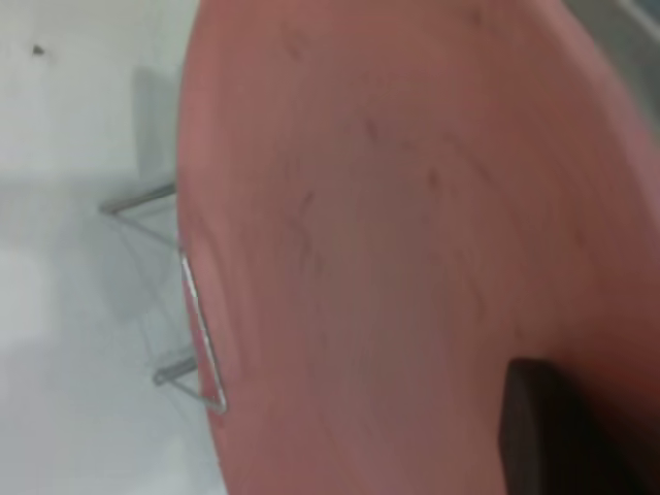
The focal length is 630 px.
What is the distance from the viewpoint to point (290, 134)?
199 mm

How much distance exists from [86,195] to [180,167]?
0.203 ft

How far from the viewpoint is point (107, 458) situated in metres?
0.297

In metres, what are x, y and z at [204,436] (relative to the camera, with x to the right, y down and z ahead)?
(-0.060, 0.093, 0.318)

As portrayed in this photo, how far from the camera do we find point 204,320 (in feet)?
0.884

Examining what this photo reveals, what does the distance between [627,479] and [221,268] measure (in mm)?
190

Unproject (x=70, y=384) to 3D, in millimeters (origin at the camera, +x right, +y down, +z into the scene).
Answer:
(-115, 60, 288)

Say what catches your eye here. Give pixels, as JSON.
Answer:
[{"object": "plate", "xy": [413, 236]}]

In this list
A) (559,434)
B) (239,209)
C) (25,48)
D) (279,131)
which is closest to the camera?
(559,434)

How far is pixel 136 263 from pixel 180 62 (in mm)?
99

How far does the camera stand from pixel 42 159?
0.914 ft

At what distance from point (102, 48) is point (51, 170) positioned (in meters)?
0.060

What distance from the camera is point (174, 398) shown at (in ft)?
1.019

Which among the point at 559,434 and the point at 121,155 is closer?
the point at 559,434

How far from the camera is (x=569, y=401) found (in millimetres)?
106

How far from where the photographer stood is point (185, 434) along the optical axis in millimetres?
314

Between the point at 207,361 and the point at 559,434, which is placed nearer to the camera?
the point at 559,434

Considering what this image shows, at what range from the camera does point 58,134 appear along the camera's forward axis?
281 millimetres
